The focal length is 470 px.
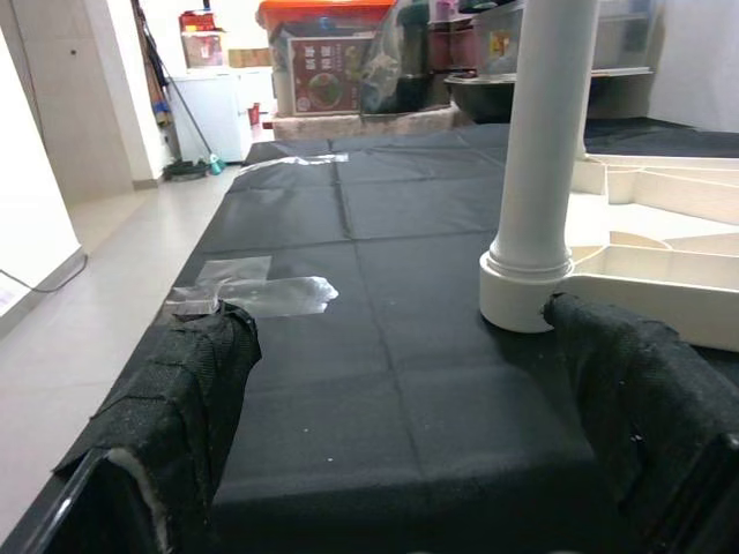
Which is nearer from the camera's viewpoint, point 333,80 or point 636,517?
point 636,517

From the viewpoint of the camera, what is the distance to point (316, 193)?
0.580 metres

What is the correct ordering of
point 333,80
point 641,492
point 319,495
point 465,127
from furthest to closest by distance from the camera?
point 333,80 → point 465,127 → point 319,495 → point 641,492

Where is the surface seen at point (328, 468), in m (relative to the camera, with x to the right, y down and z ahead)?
(-0.019, 0.080, 0.202)

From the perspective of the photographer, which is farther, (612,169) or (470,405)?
(612,169)

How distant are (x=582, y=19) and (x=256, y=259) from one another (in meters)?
0.291

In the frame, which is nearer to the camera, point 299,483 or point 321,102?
point 299,483

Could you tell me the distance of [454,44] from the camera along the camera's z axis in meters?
1.283

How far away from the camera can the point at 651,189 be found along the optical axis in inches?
17.75

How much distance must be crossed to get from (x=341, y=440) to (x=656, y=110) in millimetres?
1066

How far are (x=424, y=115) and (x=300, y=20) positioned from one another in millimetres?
404

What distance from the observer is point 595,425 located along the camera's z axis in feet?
0.276

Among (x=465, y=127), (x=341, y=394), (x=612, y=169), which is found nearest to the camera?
(x=341, y=394)

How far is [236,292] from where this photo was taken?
1.145 ft

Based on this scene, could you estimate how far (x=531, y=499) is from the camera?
0.195 m

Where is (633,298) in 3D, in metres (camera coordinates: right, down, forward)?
(0.146, 0.009, 0.261)

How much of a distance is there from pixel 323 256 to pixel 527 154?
0.201 m

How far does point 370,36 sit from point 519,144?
113.0cm

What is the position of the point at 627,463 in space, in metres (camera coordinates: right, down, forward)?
(0.041, 0.029, 0.074)

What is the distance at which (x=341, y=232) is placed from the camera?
0.457m

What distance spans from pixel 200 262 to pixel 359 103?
101.4cm

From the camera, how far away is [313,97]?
4.216ft

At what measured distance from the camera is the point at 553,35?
23.3 centimetres
